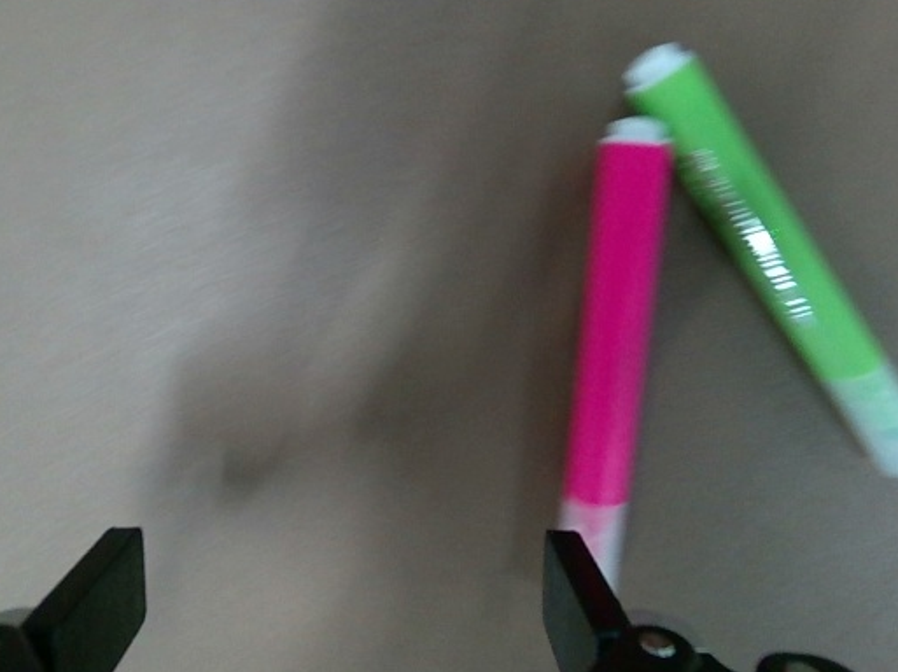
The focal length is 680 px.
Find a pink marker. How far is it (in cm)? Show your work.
Location: (622, 315)
Opposite edges: (579, 348), (646, 355)
Apparent span = √((646 - 579)² + (355 - 348)²) = 67 px
Real span ≈ 1.7 cm
Distance from the camera = focal length × real span / apparent span = 680 × 1.7 / 67 = 17.3 cm
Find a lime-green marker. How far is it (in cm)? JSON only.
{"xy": [778, 256], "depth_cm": 16.4}
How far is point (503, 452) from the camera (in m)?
0.182
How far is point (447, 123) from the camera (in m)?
0.167
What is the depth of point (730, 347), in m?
0.178
